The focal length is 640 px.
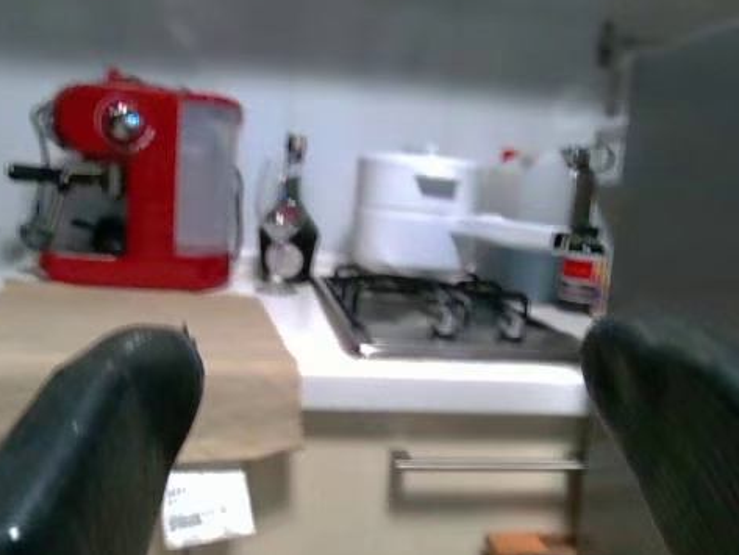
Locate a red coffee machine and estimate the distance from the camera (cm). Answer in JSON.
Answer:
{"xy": [128, 182], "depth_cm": 78.8}

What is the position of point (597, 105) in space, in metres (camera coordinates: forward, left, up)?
(1.098, -0.390, 0.296)

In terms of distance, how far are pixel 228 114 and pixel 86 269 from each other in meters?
0.27

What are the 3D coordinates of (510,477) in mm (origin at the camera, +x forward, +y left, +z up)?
(600, -131, -188)

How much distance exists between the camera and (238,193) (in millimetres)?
966

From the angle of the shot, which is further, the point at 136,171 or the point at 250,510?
the point at 136,171

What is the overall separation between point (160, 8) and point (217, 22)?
86 millimetres

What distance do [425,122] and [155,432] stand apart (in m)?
1.00

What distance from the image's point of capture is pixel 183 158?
79.3 cm

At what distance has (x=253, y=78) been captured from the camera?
3.194ft

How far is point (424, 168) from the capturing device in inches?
32.85

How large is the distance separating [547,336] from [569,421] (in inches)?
4.61

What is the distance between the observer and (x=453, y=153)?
106.3 cm

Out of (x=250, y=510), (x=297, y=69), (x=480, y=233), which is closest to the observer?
(x=250, y=510)

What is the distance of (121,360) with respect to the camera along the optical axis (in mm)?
77

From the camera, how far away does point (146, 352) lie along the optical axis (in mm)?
82

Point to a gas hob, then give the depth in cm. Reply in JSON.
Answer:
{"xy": [441, 319], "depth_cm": 63.6}

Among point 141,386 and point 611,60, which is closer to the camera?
point 141,386

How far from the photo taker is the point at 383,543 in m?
0.59
